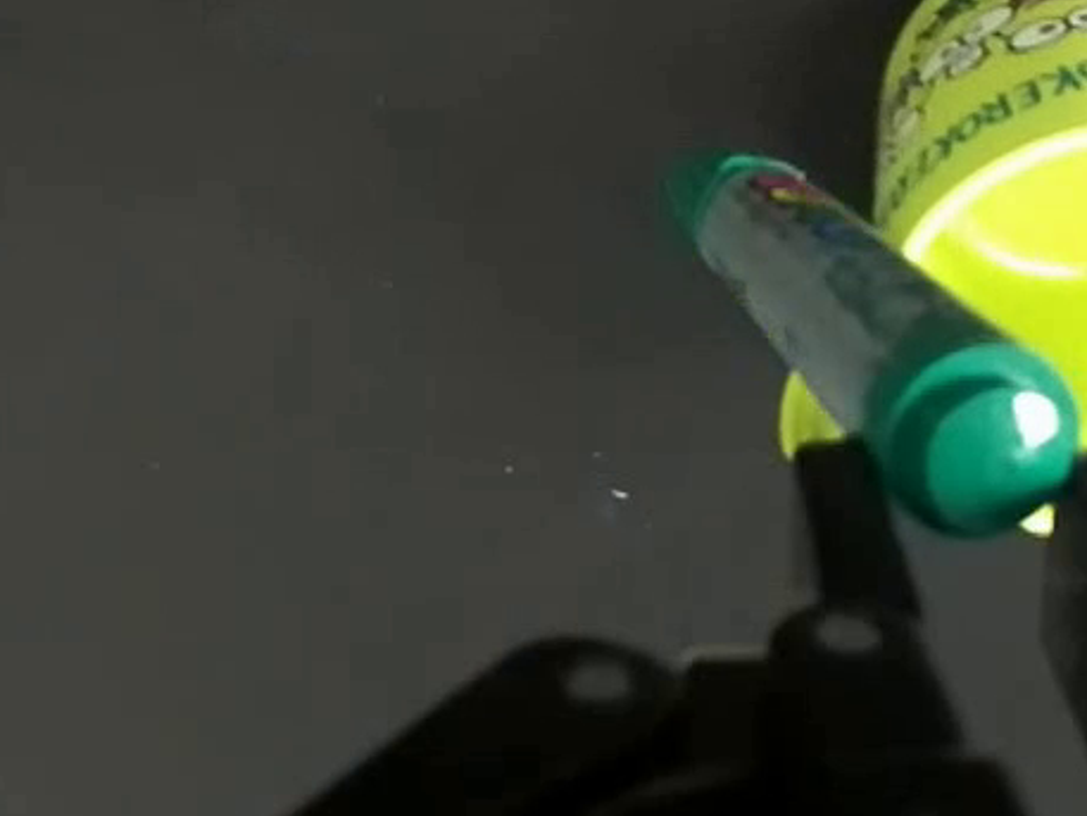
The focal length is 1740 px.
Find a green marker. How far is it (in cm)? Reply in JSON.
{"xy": [924, 377], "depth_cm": 16.4}
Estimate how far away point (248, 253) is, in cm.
42.5
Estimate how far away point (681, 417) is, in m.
0.439
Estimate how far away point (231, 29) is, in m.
0.392
